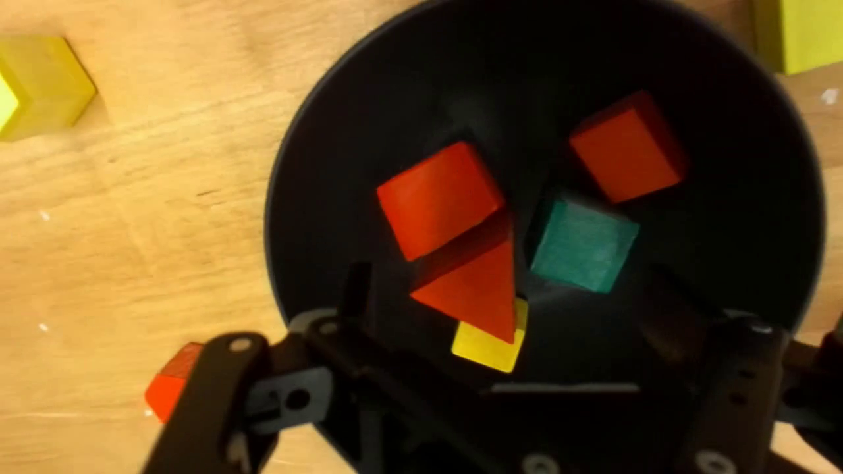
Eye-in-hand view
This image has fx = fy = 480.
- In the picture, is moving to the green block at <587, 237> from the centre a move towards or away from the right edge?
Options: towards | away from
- towards
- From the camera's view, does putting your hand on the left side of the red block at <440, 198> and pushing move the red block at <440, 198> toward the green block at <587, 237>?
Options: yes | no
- yes
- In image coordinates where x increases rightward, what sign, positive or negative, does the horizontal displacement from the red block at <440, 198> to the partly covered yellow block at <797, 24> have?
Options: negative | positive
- positive
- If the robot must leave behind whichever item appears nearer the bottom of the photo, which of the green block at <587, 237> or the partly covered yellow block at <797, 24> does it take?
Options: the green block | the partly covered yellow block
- the partly covered yellow block
